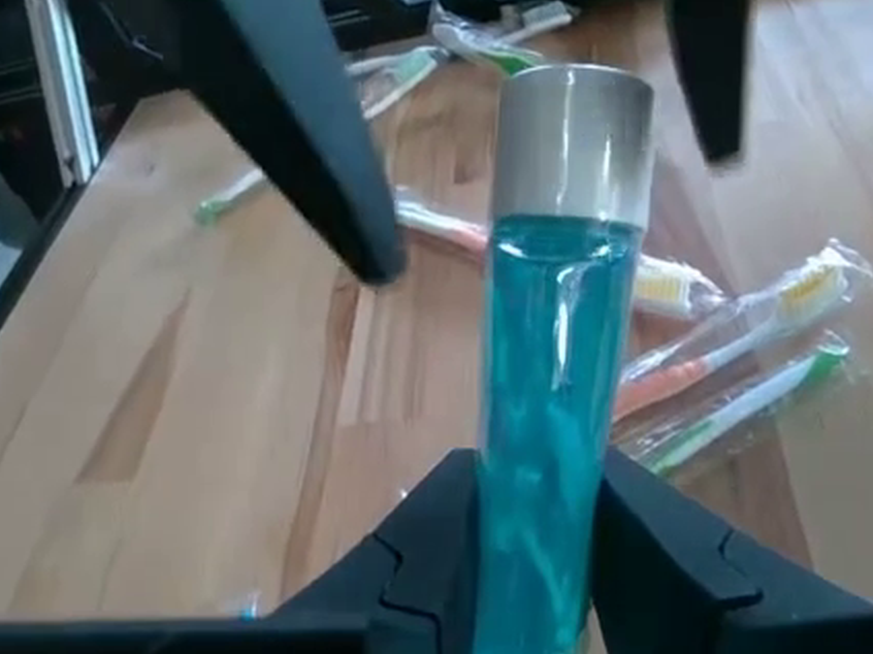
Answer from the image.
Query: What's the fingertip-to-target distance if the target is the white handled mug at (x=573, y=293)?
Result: Not found.
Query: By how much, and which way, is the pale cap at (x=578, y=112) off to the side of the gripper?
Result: Right by 0.1 inches.
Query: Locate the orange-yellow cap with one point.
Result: Not in frame.
